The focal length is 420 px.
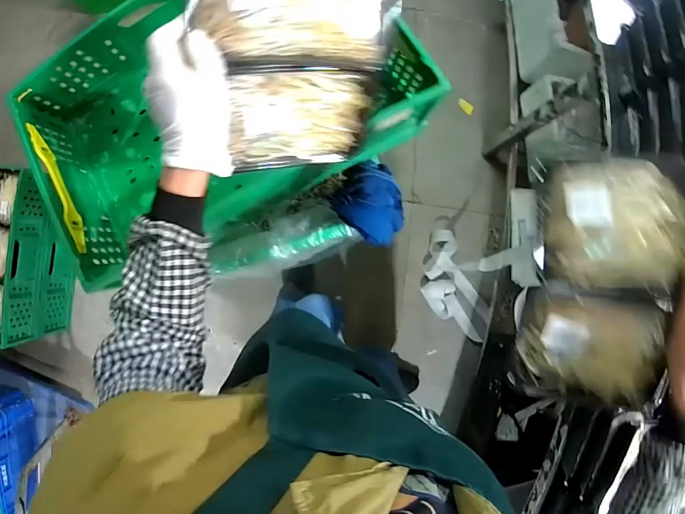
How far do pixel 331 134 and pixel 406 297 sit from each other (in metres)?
1.075

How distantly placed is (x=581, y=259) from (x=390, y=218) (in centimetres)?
55.6

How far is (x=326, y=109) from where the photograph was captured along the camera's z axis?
39.4cm

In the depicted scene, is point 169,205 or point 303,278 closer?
point 169,205

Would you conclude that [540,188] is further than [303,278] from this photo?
No

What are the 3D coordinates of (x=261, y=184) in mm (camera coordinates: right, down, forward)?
(-112, -101, 566)

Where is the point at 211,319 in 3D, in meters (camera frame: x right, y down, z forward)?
(-0.467, 0.226, 1.424)

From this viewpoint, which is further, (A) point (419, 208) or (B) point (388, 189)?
(A) point (419, 208)

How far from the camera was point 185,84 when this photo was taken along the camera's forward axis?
28.8cm

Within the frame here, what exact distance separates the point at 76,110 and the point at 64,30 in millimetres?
1320

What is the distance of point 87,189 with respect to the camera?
0.664 metres

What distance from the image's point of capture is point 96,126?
0.699 metres

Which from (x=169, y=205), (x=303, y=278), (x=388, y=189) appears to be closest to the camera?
(x=169, y=205)

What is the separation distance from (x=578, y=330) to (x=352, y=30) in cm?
33.9

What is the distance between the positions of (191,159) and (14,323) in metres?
1.200

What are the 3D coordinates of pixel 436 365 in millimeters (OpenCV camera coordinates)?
(353, 386, 1452)

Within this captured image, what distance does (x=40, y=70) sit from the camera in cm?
49.7

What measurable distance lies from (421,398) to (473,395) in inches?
11.77

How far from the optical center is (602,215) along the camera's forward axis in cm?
31.7

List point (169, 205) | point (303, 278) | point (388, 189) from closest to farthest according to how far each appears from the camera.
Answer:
point (169, 205), point (388, 189), point (303, 278)

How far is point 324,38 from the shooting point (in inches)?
13.17

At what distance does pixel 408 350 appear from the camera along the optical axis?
1.451 metres

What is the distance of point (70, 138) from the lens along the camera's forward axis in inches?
26.77
